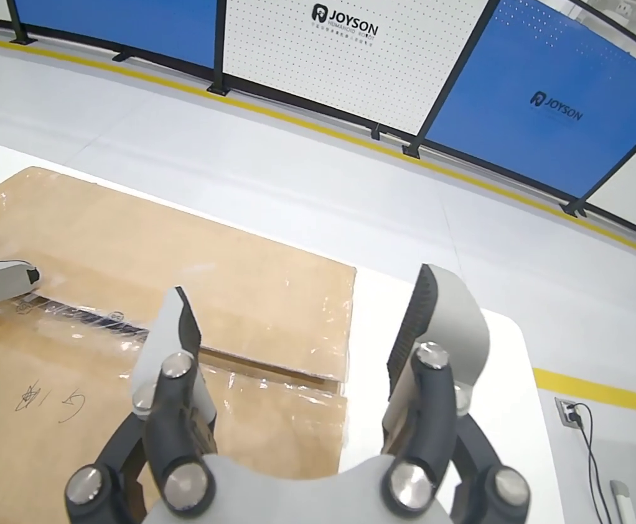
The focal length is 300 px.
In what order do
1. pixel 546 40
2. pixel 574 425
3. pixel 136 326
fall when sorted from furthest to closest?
pixel 546 40
pixel 574 425
pixel 136 326

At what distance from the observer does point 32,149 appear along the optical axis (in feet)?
4.247

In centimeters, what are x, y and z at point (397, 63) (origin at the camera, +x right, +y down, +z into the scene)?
(51.2, -128.6, 198.2)

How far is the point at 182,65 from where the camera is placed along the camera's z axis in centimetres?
206.1

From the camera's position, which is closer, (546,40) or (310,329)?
(310,329)

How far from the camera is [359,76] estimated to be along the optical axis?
2060mm

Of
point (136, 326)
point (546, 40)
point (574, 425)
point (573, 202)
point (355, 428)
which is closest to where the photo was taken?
point (136, 326)

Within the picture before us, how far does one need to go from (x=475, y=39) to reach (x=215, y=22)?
1629mm

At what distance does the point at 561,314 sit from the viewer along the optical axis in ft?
5.250

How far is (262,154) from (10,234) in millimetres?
1656

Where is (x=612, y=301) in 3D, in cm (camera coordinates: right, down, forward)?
(182.4, 25.5, 183.2)

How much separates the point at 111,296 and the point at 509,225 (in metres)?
2.330

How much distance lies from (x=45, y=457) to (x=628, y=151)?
132.24 inches

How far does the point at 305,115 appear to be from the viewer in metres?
2.225

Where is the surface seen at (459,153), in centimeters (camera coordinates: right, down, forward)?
(109.3, -83.0, 239.3)

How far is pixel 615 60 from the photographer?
1.806 m

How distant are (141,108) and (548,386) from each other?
2515mm

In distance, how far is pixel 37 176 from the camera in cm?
24.6

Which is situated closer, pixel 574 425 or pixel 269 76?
pixel 574 425

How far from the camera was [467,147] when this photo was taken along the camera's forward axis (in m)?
2.368

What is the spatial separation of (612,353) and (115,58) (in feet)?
11.650

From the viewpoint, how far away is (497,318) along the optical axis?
535mm

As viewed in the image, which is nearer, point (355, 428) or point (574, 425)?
point (355, 428)
